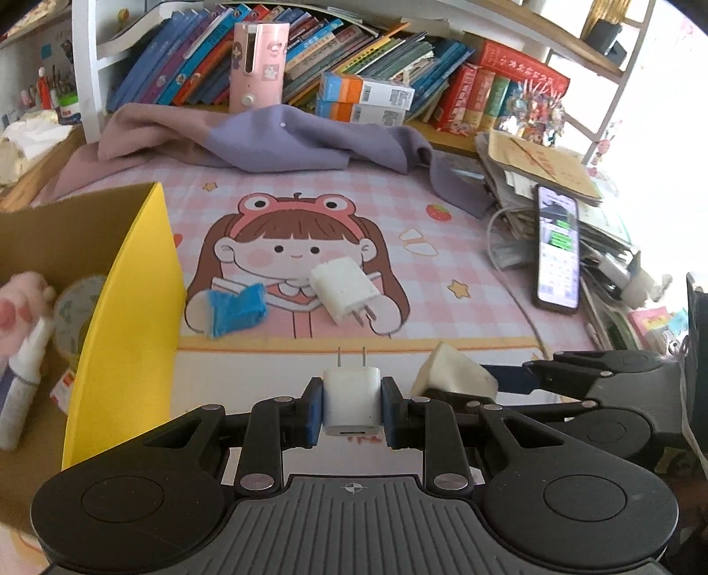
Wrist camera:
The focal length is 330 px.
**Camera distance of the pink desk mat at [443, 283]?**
roughly 33.8 cm

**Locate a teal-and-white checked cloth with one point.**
not in this picture

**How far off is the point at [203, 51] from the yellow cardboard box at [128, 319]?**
roughly 50.5 cm

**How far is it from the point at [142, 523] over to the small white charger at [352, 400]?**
roughly 9.1 cm

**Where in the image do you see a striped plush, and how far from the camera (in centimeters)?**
not in this picture

